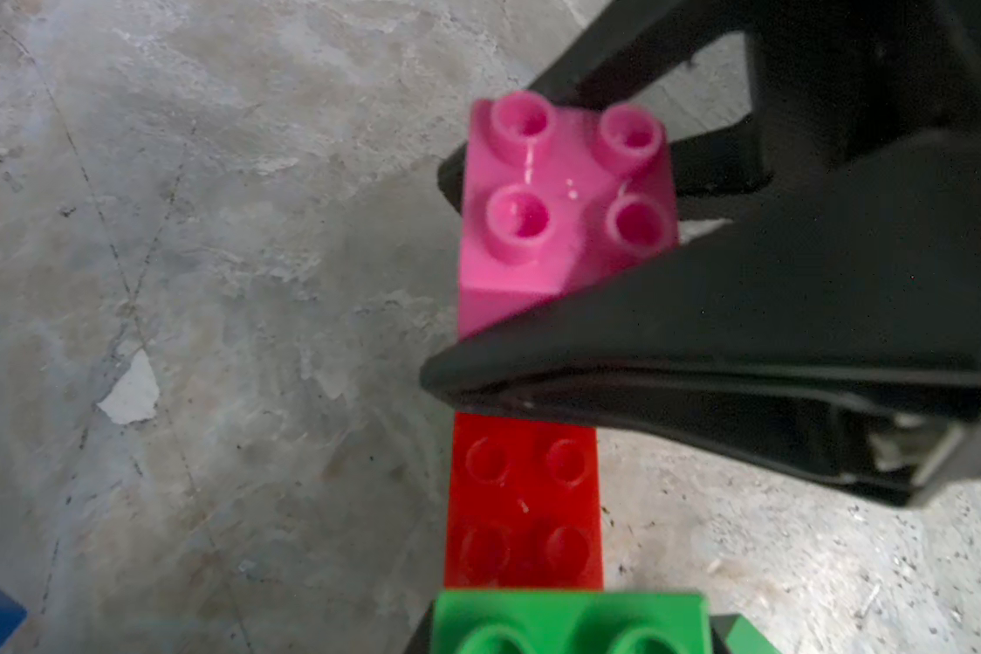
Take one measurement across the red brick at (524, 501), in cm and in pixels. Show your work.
Actual span ≈ 2.7 cm
Edge pixels: (448, 501), (599, 502)
Span in pixels = √((599 - 448)² + (502 - 501)²) = 151 px
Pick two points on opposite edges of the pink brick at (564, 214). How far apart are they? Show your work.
Actual span ≈ 3.0 cm
Edge pixels: (462, 214), (677, 214)
Span in pixels = 677 - 462 = 215 px
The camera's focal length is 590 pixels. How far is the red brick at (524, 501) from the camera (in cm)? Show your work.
Depth = focal length · actual span / span in pixels = 590 · 2.7 / 151 = 10.5 cm
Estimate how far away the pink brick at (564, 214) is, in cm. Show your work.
Depth = focal length · actual span / span in pixels = 590 · 3.0 / 215 = 8.2 cm
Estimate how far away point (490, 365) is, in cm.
8.3
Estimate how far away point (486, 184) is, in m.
0.083
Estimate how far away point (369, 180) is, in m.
0.219
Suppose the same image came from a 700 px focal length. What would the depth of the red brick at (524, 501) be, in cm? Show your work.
Depth = focal length · actual span / span in pixels = 700 · 2.7 / 151 = 12.5 cm
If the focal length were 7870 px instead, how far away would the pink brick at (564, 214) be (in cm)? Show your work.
Depth = focal length · actual span / span in pixels = 7870 · 3.0 / 215 = 109.8 cm
